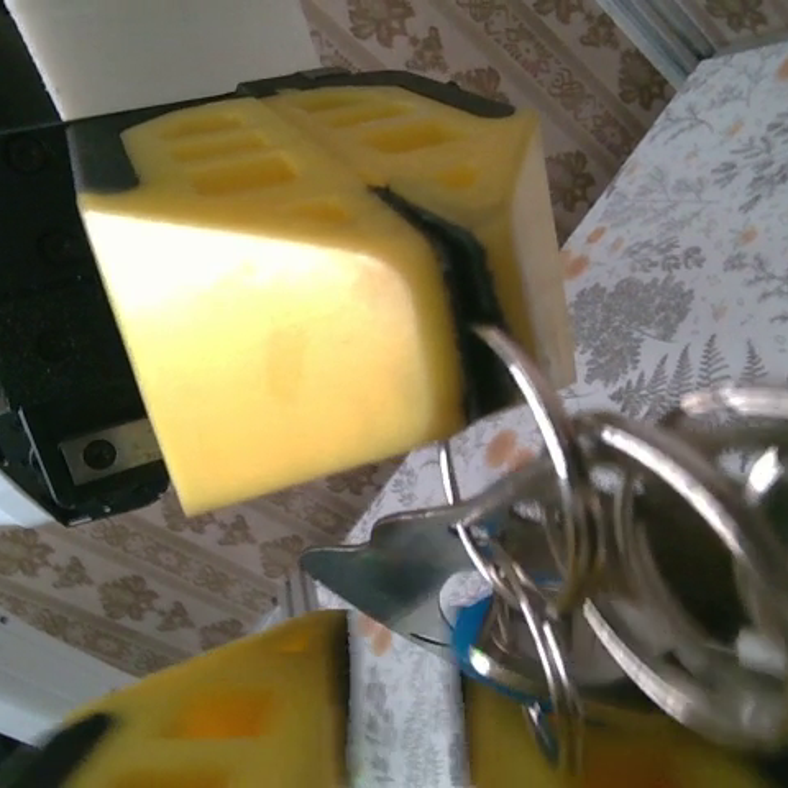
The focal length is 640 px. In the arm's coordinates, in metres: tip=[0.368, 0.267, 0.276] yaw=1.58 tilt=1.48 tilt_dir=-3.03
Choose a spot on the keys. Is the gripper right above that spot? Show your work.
Keys: at (476, 637)
Where the gripper would land: right of the picture
Offset right in the picture ≈ 0.013 m (as if seen from straight overhead; perspective puts the point's pixel left of the landing spot)
Offset up in the picture ≈ -0.006 m
Picture right, in the arm's axes = (cos(yaw), sin(yaw)) = (cos(1.58), sin(1.58)) = (-0.009, 1.000)
Picture up, in the arm's axes = (-sin(yaw), cos(yaw)) = (-1.000, -0.009)
Move = offset right × picture right + offset up × picture up = 0.013 × (-0.009, 1.000) + (-0.006) × (-1.000, -0.009) = (0.006, 0.013) m
Target = tip + move = (0.368, 0.267) + (0.006, 0.013) = (0.374, 0.280) m
Distance to move = √(0.006² + 0.013²) = 0.014 m
Lined up (within 0.02 m)? 0.014 < 0.02, so yes
